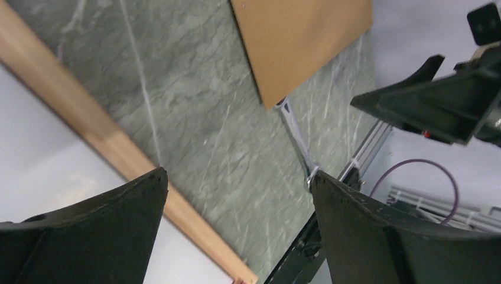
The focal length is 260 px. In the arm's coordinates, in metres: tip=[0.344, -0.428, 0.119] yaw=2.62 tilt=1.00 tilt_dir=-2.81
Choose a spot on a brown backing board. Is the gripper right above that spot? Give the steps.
Brown backing board: at (298, 32)
Spot straight below the gripper: (157, 146)
Error right in the image ≈ 0.173 m
Error up in the image ≈ 0.117 m
Image right, in the arm's axes = (cos(yaw), sin(yaw)) = (cos(2.62), sin(2.62)) = (-0.867, 0.498)
Image up, in the arm's axes = (-sin(yaw), cos(yaw)) = (-0.498, -0.867)
Move = error right * image right + error up * image up = 0.173 * (-0.867, 0.498) + 0.117 * (-0.498, -0.867) = (-0.208, -0.015) m
Goal = tip + move = (0.344, -0.428) + (-0.208, -0.015) = (0.136, -0.443) m
Distance to move = sqrt((-0.208)^2 + (-0.015)^2) = 0.209 m
Lined up (within 0.02 m)? 0.209 >= 0.02, so no
